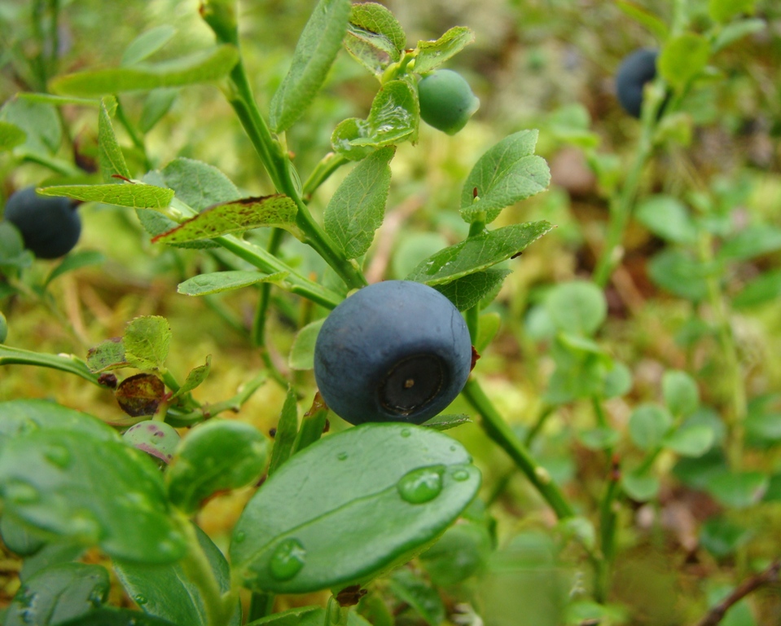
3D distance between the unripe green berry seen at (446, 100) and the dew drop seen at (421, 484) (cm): 2.7
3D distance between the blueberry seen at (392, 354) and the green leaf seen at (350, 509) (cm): 0.9
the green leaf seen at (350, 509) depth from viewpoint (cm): 4.4
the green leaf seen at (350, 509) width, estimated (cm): 0.8
